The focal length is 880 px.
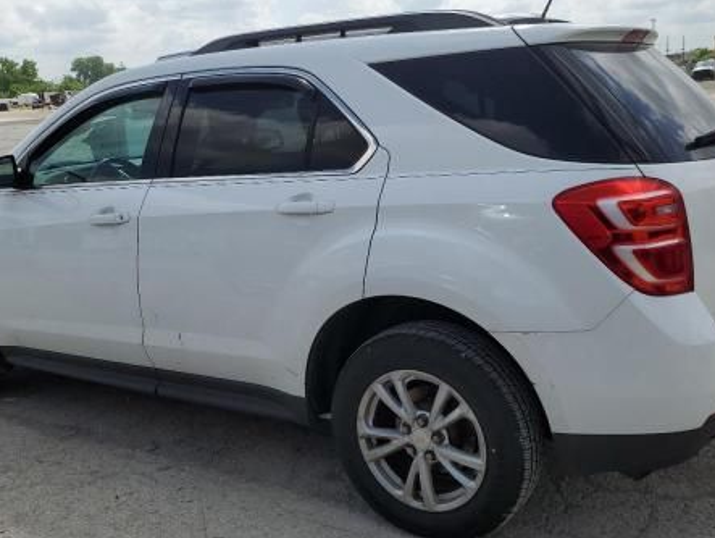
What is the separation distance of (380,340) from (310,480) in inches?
37.4

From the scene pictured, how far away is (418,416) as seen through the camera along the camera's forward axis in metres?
3.15

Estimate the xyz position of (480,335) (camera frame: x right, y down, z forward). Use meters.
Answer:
(0.42, 0.23, 3.03)

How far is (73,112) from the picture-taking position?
4298mm

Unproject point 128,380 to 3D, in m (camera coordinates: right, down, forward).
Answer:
(-1.08, 0.52, 4.13)

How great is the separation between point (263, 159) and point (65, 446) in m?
1.84

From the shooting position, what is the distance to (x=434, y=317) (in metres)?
3.19

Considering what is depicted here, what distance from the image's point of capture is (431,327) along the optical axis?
10.1 feet

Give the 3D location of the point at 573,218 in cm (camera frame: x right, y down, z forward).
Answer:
(67, -16, 275)

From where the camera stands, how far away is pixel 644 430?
277cm

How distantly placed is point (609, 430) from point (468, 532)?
2.15 feet

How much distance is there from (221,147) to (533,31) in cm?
137

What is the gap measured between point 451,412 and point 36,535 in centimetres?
169

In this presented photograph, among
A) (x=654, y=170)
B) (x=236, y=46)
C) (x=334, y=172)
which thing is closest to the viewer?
(x=654, y=170)

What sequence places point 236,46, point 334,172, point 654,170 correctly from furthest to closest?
point 236,46, point 334,172, point 654,170

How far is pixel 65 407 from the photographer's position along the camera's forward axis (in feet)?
15.9

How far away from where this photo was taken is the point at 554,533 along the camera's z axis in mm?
3229

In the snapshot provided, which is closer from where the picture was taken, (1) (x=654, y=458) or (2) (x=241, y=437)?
(1) (x=654, y=458)

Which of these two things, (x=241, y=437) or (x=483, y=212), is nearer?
(x=483, y=212)

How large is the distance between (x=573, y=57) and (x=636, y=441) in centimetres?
129

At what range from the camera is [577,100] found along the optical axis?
2.90m

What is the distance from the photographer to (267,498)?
363cm

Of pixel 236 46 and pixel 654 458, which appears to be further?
pixel 236 46
